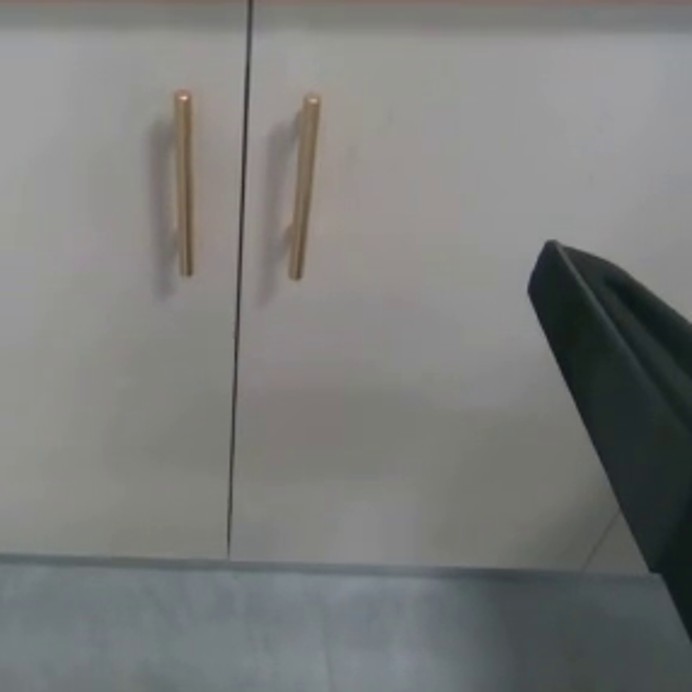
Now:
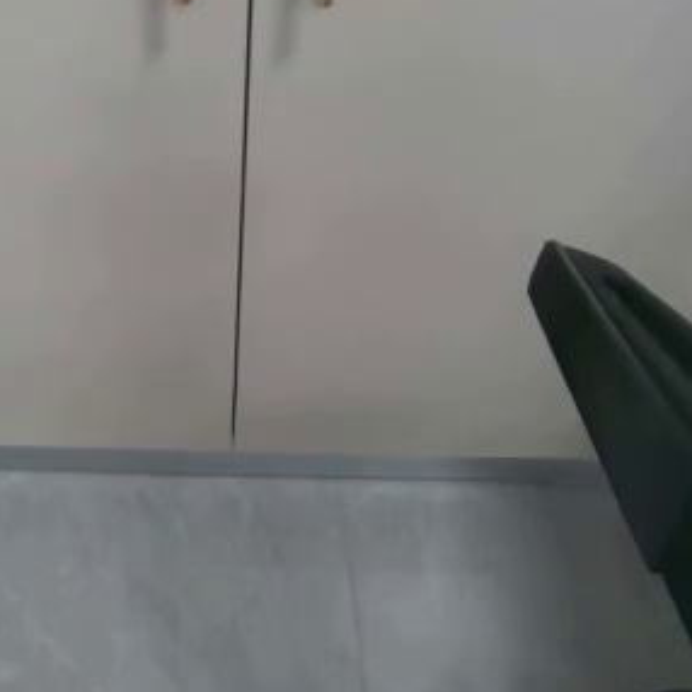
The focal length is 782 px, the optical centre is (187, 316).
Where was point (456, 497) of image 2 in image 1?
[424, 593]
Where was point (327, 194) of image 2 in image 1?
[303, 388]
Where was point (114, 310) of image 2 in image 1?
[131, 463]
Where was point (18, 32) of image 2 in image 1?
[56, 284]
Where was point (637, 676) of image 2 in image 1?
out of view
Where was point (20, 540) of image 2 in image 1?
[49, 630]
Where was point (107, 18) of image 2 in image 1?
[127, 276]
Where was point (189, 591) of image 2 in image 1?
[193, 676]
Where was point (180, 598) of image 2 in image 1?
[185, 683]
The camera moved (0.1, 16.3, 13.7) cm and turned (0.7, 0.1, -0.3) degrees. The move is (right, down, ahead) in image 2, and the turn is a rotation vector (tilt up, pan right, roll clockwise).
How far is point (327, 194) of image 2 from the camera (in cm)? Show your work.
In image 1: (303, 388)
Lens distortion: small
Without the rotation = (303, 388) rotated by (-0.7, -0.1, 0.3) degrees = (301, 398)
Shift in y = 398 - 194 = 204 px
Pixels from centre = 398 - 316 = 82 px
Depth = (focal length * move down - pixels from centre * move ahead) / shift = (782 * 16.3 - 82 * 13.7) / 204 = (12746.6 - 1123.4) / 204 = 11623.2 / 204 = 57.0 cm
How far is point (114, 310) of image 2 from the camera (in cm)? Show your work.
In image 1: (131, 463)
Lens distortion: small
Without the rotation = (131, 463) rotated by (-0.7, -0.1, 0.3) degrees = (129, 473)
Shift in y = 473 - 310 = 163 px
Pixels from centre = 473 - 316 = 157 px
Depth = (focal length * move down - pixels from centre * move ahead) / shift = (782 * 16.3 - 157 * 13.7) / 163 = (12746.6 - 2150.9) / 163 = 10595.7 / 163 = 65.0 cm
